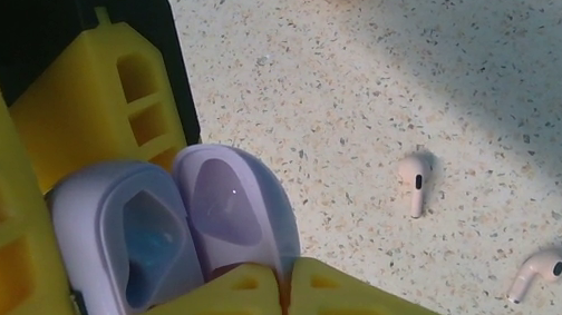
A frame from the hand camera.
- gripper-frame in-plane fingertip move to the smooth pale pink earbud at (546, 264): right: 12.0 cm; down: 7.3 cm
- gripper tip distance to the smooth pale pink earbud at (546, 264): 16.2 cm
